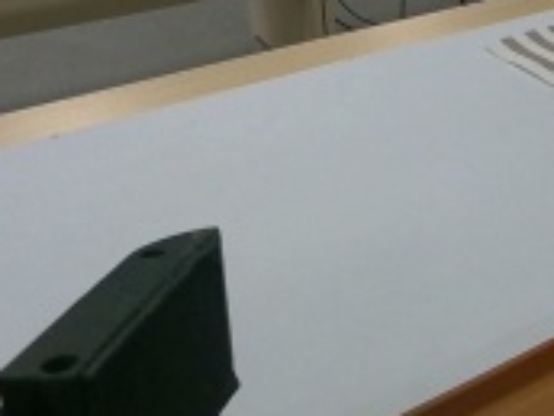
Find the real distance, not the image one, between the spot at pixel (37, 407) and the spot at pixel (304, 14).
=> Looks like 1813 millimeters.
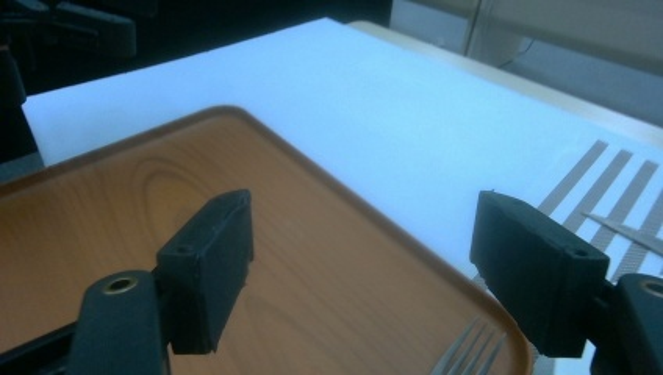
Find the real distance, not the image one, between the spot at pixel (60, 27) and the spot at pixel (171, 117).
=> Looks like 196 millimeters.
